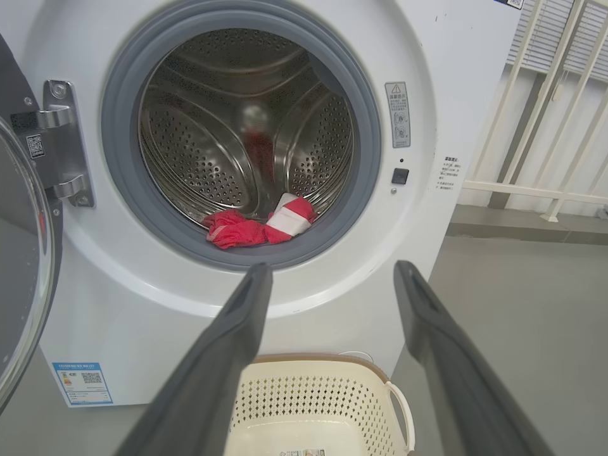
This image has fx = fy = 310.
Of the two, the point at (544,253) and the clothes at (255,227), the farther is the point at (544,253).
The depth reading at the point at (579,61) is 127.0 cm.
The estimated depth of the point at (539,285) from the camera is 112.7 cm.
